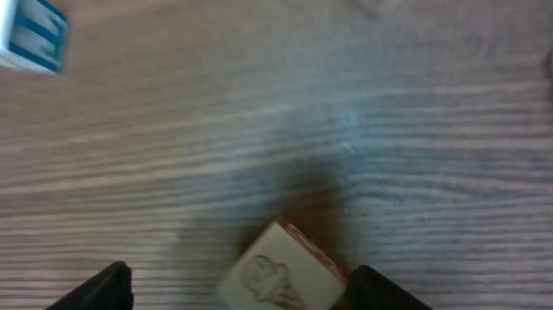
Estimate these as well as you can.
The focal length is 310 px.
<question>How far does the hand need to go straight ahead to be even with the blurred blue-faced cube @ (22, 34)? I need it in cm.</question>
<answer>7.5 cm.</answer>
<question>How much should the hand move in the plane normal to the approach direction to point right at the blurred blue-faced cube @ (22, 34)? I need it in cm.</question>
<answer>You'd move 10.1 cm to the left and 6.9 cm up.</answer>
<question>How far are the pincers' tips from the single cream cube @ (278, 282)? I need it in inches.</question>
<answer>My estimate: 0.4 in.</answer>
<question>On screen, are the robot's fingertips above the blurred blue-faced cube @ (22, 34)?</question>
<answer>No.</answer>
